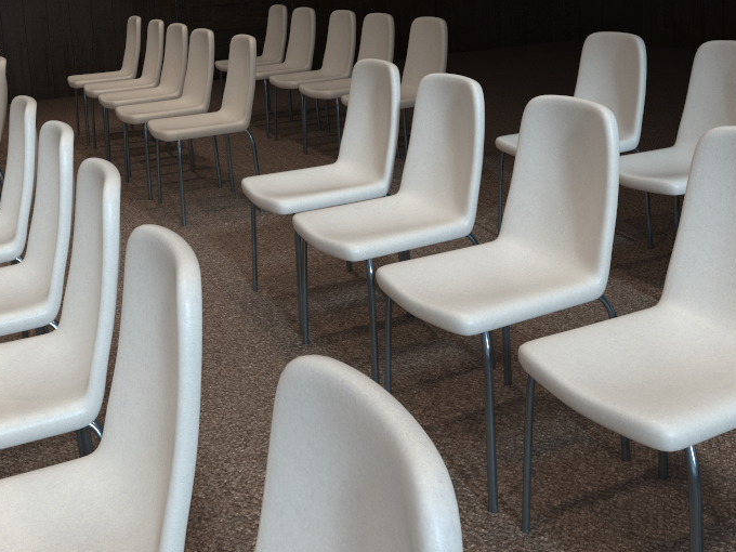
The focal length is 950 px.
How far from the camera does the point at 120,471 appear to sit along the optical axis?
1671mm

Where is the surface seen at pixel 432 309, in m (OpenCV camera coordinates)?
(0.15, 0.07, 2.33)

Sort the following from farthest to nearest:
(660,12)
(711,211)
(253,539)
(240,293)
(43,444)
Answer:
(660,12) > (240,293) > (43,444) > (253,539) > (711,211)

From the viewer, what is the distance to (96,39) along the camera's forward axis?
9224 mm

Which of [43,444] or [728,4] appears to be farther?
[728,4]

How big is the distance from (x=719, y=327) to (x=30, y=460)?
5.95 ft

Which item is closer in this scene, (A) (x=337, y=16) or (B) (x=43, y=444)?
(B) (x=43, y=444)

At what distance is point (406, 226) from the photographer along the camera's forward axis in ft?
9.75

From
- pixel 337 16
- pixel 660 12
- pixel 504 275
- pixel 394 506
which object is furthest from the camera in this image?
pixel 660 12

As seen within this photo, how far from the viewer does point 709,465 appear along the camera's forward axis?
251cm

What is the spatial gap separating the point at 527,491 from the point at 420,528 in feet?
4.88

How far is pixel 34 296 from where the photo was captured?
2554 millimetres

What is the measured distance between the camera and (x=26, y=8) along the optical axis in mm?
8841

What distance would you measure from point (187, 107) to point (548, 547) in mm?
3817

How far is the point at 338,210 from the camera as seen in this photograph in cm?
314

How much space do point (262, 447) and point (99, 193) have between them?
0.94 metres

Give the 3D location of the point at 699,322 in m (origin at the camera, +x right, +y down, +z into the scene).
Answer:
(0.73, 0.10, 2.16)

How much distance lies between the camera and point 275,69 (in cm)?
692

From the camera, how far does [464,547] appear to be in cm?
226

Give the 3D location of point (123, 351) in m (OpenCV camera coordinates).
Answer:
(-0.42, 0.13, 1.68)

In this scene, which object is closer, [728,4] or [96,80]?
[96,80]

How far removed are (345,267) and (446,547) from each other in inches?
127

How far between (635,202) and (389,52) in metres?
1.88
